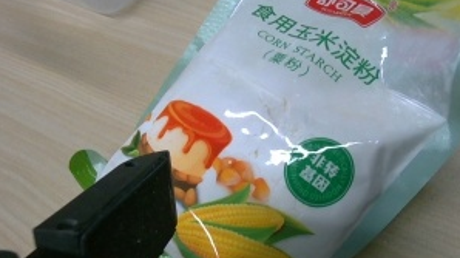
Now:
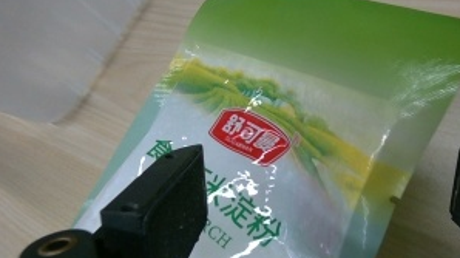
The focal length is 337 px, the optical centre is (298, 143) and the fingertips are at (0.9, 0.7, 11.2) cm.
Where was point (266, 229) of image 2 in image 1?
[368, 73]
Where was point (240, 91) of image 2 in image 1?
out of view
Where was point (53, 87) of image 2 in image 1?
out of view
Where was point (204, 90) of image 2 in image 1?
out of view
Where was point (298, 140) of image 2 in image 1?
[394, 6]
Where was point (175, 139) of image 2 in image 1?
[275, 6]
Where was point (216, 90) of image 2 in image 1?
out of view
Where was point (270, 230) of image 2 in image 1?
[371, 74]
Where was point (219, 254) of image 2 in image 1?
[333, 85]
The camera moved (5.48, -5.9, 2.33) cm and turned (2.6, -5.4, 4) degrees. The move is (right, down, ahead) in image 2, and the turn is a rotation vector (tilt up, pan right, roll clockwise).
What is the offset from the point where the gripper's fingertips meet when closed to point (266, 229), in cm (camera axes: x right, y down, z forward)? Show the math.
In image 1: (368, 73)
Lens distortion: small
Without the rotation = (368, 73) rotated by (-2.6, 5.4, -4) degrees = (396, 81)
Disparity in y = 81 - 229 = -148 px
Pixels from centre = 81 - 143 = -62 px
Depth = (focal length · move down - pixels from centre · move ahead) / disparity = (337 · (-5.9) - (-62) · 2.33) / (-148) = (-1988.3 - (-144.46)) / (-148) = -1843.84 / (-148) = 12.5 cm
Right of the camera = (x - centre x) · depth / focal length = (266 - 298) · 12.5 / 337 = -1.2 cm
Down from the camera = (y - centre y) · depth / focal length = (229 - 143) · 12.5 / 337 = 3.2 cm
From the fingertips = (right, down, depth) - fingertips = (-1.2, 3.2, 12.5) - (0.9, 0.7, 11.2) = (-2.1, 2.5, 1.3) cm
Is that point where the fingertips would close? no
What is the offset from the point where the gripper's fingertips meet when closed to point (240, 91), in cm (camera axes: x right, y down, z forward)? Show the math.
In image 1: out of view, so can't triangulate
Estimated depth ≈ 15.5 cm
Right of the camera = (x - centre x) · depth / focal length = (240 - 298) · 15.5 / 337 = -2.7 cm
Down from the camera = (y - centre y) · depth / focal length = (91 - 143) · 15.5 / 337 = -2.4 cm
From the fingertips = (right, down, depth) - fingertips = (-2.7, -2.4, 15.5) - (0.9, 0.7, 11.2) = (-3.6, -3.1, 4.3) cm
Is that point where the fingertips would close? no
